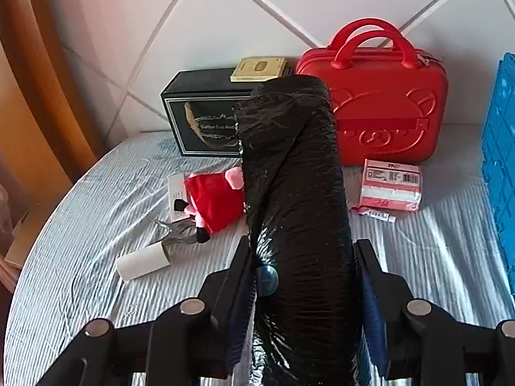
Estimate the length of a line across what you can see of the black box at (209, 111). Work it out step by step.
Actual size ≈ 19.9 cm
Endpoints: (208, 156), (210, 69)
Size in the image = √((210 − 208)² + (156 − 69)²) = 87 px
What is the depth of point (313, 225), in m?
0.100
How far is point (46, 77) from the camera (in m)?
0.603
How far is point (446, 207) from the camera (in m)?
0.597
